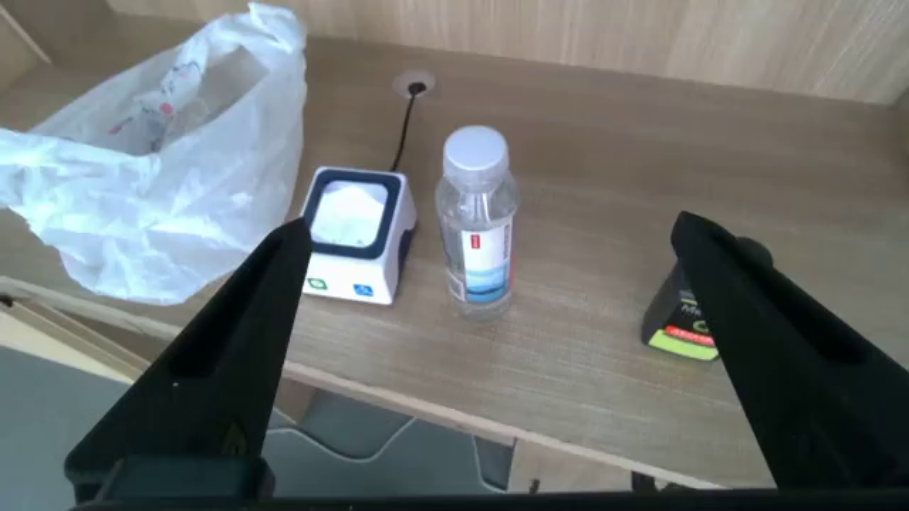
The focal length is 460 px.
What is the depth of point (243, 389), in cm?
8.2
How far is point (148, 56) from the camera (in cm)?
62.9
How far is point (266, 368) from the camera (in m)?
0.092
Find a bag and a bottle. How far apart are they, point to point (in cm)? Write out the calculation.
Bag: pixel (149, 178), depth ≈ 36.1 cm
Bottle: pixel (477, 189), depth ≈ 28.7 cm
Offset across the image ≈ 25.4 cm
Depth offset = 36.1 - 28.7 = 7.4 cm
Straight-line distance = √(offset across the image² + depth offset²) = √(25.4² + 7.4²) = 26.5 cm
